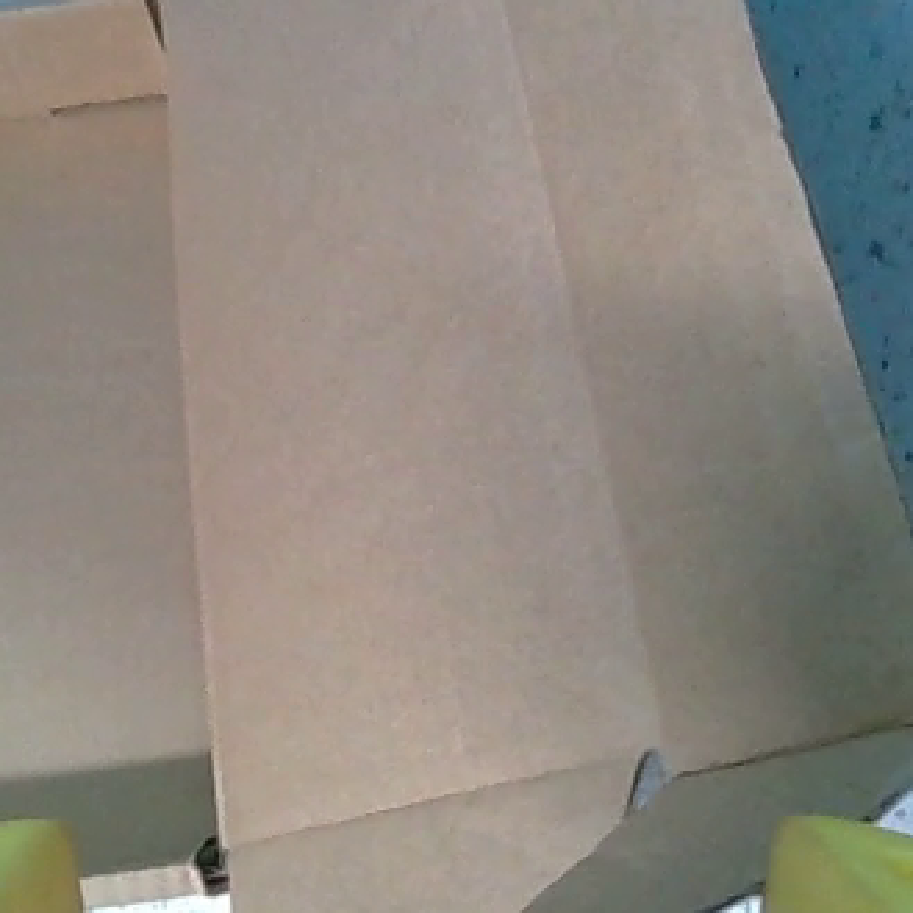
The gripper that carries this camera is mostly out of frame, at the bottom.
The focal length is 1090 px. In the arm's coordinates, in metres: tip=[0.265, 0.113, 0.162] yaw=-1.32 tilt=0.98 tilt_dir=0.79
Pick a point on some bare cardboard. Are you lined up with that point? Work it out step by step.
Bare cardboard: pixel (570, 606)
Spot straight below the gripper: (904, 855)
Gap right in the picture ≈ -0.024 m
Gap up in the picture ≈ 0.038 m
Picture right, in the arm's axes = (cos(yaw), sin(yaw)) = (cos(-1.32), sin(-1.32)) = (0.248, -0.969)
Picture up, in the arm's axes = (-sin(yaw), cos(yaw)) = (0.969, 0.248)
Move = gap right × picture right + gap up × picture up = -0.024 × (0.248, -0.969) + 0.038 × (0.969, 0.248) = (0.031, 0.033) m
New position = tip + move = (0.265, 0.113) + (0.031, 0.033) = (0.296, 0.146) m
Length of the move = √(0.031² + 0.033²) = 0.045 m
Lined up (within 0.02 m)? 0.045 ≥ 0.02, so no
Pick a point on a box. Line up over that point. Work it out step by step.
Box: pixel (353, 364)
Spot straight below the gripper: (904, 855)
Gap right in the picture ≈ -0.077 m
Gap up in the picture ≈ 0.098 m
Picture right, in the arm's axes = (cos(yaw), sin(yaw)) = (cos(-1.32), sin(-1.32)) = (0.248, -0.969)
Picture up, in the arm's axes = (-sin(yaw), cos(yaw)) = (0.969, 0.248)
Move = gap right × picture right + gap up × picture up = -0.077 × (0.248, -0.969) + 0.098 × (0.969, 0.248) = (0.076, 0.099) m
New position = tip + move = (0.265, 0.113) + (0.076, 0.099) = (0.341, 0.212) m
Length of the move = √(0.076² + 0.099²) = 0.125 m
Lined up before the move (within 0.02 m)? 0.125 ≥ 0.02, so no
